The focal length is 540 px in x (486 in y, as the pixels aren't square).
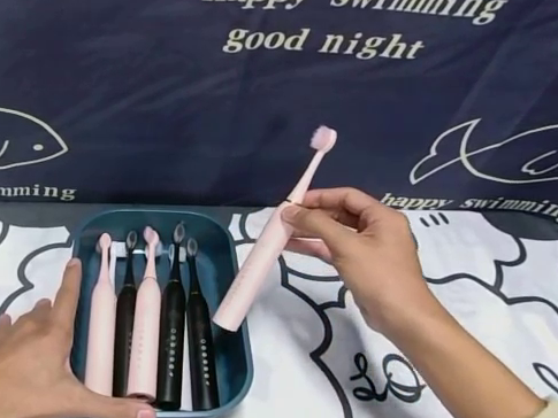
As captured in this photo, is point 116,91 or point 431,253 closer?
point 116,91

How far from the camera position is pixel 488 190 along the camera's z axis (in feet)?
2.471

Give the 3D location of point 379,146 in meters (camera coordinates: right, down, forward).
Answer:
(0.107, -0.078, 0.649)

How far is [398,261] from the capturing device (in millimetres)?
430

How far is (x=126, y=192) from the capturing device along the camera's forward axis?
0.630m

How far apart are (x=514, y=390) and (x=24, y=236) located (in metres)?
0.484

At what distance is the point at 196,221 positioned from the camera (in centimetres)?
58.4

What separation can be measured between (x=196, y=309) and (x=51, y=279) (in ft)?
0.530

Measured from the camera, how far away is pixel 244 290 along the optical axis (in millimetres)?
474

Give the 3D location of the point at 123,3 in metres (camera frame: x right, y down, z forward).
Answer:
(-0.128, -0.191, 0.436)

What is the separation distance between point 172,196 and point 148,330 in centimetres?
22.7

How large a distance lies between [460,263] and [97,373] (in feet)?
1.481

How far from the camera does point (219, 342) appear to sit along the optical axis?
1.713 ft

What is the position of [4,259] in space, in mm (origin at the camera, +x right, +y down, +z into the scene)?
(-298, 62, 546)

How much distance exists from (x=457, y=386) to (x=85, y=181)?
16.96 inches

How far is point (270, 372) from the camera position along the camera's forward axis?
0.530m

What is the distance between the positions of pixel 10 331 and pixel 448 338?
33.2cm

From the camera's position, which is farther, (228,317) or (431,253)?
(431,253)

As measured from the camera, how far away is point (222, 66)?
20.23 inches

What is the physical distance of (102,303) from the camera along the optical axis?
0.488 meters
